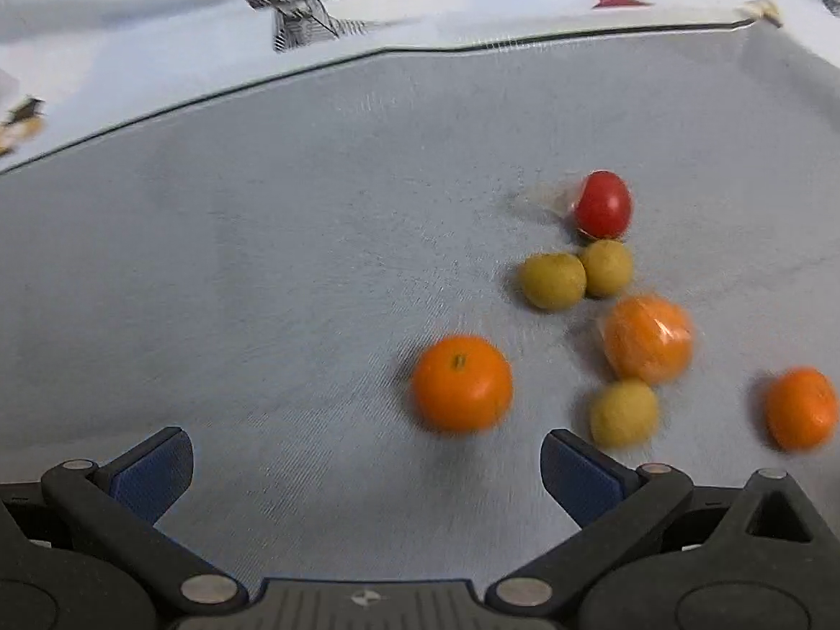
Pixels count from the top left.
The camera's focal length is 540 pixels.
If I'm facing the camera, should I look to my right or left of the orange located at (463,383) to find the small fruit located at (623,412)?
left
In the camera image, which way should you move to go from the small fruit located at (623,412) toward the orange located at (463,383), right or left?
left
